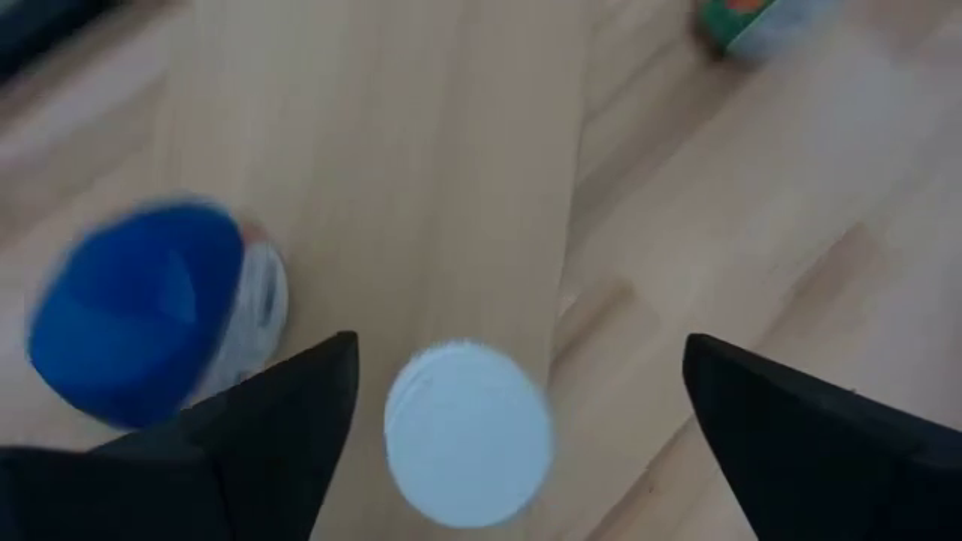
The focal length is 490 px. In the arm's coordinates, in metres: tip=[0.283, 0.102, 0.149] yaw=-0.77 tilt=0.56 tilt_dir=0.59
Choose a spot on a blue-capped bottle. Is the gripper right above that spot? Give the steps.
Blue-capped bottle: at (139, 313)
Going straight down, the gripper lands at: (511, 361)
Gap right in the image ≈ -0.097 m
Gap up in the image ≈ 0.012 m
Image right, in the arm's axes = (cos(yaw), sin(yaw)) = (cos(-0.77), sin(-0.77)) = (0.718, -0.696)
Image up, in the arm's axes = (-sin(yaw), cos(yaw)) = (0.696, 0.718)
Move = gap right × image right + gap up × image up = -0.097 × (0.718, -0.696) + 0.012 × (0.696, 0.718) = (-0.061, 0.076) m
Goal = tip + move = (0.283, 0.102) + (-0.061, 0.076) = (0.222, 0.178) m
Length of the move = √((-0.061)² + 0.076²) = 0.097 m
Lined up (within 0.02 m)? 0.097 ≥ 0.02, so no
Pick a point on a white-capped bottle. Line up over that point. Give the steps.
White-capped bottle: at (468, 433)
Going straight down, the gripper lands at: (511, 361)
Gap right in the image ≈ -0.012 m
Gap up in the image ≈ -0.019 m
Image right, in the arm's axes = (cos(yaw), sin(yaw)) = (cos(-0.77), sin(-0.77)) = (0.718, -0.696)
Image up, in the arm's axes = (-sin(yaw), cos(yaw)) = (0.696, 0.718)
Move = gap right × image right + gap up × image up = -0.012 × (0.718, -0.696) + (-0.019) × (0.696, 0.718) = (-0.022, -0.005) m
Goal = tip + move = (0.283, 0.102) + (-0.022, -0.005) = (0.261, 0.097) m
Length of the move = √((-0.022)² + (-0.005)²) = 0.023 m
Already lined up (within 0.02 m)? 0.023 ≥ 0.02, so no
